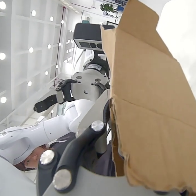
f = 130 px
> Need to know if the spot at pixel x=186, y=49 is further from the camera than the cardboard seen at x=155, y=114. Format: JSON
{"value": true}
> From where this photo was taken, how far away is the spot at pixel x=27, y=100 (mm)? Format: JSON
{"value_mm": 6158}
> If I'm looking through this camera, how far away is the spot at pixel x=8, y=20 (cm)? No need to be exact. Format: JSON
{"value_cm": 440}
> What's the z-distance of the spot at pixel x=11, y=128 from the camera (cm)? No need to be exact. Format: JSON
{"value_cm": 58}
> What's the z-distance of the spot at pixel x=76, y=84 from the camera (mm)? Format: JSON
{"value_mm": 254}
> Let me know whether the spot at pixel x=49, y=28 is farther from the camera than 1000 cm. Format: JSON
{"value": false}
